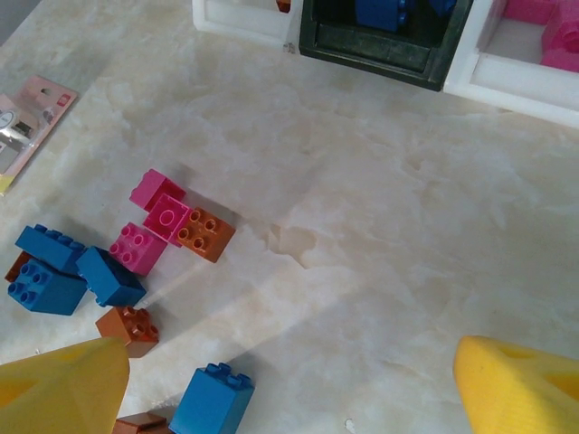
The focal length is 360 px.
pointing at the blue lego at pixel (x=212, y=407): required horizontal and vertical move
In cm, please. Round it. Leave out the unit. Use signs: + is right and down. [-5, 12]
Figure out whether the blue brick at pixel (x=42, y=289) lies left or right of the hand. left
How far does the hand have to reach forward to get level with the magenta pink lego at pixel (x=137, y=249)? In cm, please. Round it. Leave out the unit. 18
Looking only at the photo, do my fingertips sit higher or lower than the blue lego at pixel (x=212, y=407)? higher
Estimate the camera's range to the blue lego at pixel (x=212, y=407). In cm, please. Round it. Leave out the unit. 21
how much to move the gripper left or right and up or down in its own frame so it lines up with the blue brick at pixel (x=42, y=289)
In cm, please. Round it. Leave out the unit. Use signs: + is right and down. [-19, 9]
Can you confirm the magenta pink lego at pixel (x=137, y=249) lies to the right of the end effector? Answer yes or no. no
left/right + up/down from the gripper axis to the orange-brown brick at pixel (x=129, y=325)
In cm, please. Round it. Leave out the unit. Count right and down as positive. [-11, 11]
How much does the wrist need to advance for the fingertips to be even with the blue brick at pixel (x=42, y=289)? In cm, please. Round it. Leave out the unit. 15
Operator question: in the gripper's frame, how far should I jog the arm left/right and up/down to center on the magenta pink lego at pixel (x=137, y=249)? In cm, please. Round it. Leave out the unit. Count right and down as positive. [-12, 7]
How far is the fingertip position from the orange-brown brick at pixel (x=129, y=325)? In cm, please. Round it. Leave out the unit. 20
